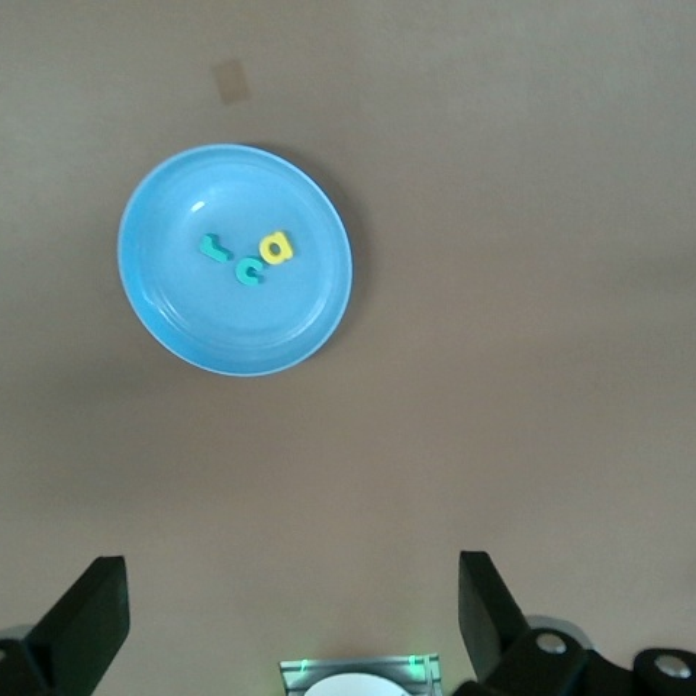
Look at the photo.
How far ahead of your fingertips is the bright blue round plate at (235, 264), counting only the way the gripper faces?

33.6 centimetres

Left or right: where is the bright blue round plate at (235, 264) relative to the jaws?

left

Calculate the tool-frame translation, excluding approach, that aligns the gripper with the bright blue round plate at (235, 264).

left by 7.4 centimetres and up by 11.1 centimetres

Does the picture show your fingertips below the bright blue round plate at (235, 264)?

yes

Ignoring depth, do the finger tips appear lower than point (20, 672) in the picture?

no

